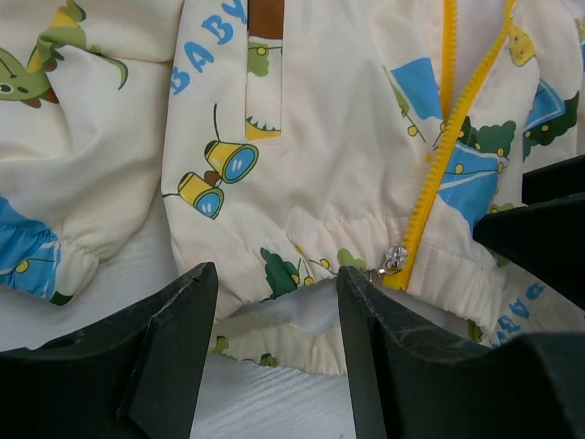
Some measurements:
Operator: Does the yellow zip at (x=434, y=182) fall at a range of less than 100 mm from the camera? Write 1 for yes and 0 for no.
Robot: 0
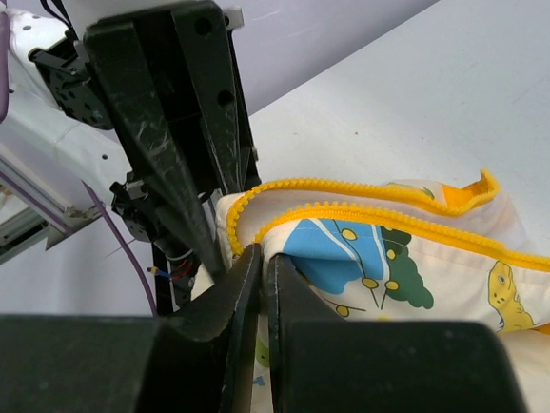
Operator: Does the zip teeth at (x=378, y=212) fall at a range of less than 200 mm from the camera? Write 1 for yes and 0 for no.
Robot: 1
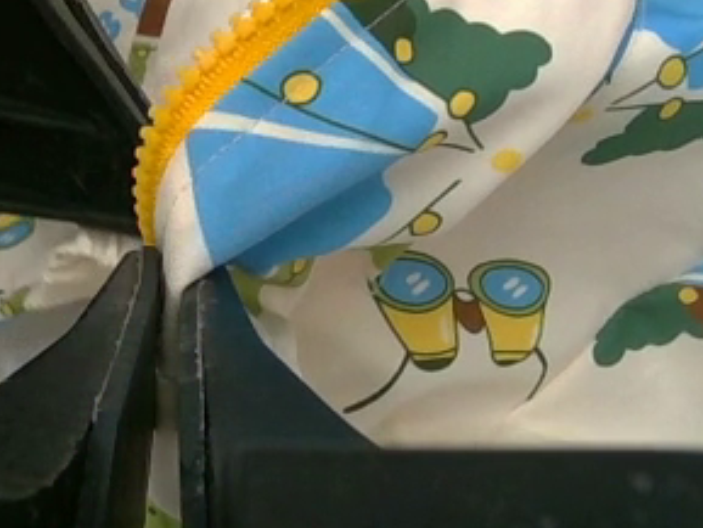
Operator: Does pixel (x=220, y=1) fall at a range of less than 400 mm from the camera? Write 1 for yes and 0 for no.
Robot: 1
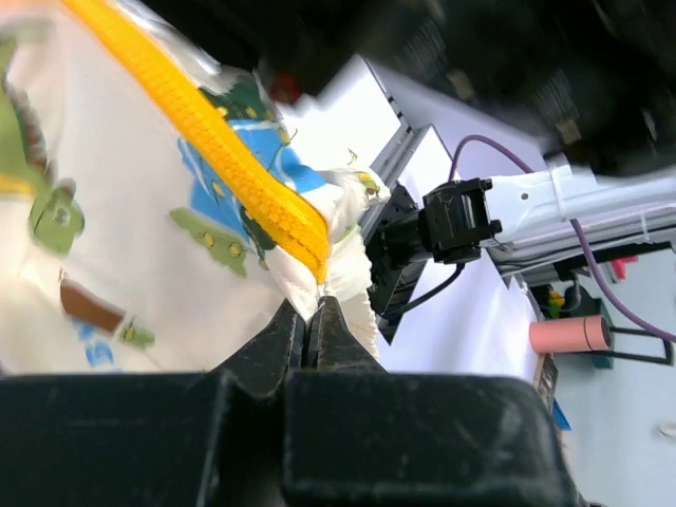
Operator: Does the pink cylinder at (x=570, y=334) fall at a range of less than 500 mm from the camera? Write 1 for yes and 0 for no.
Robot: 0
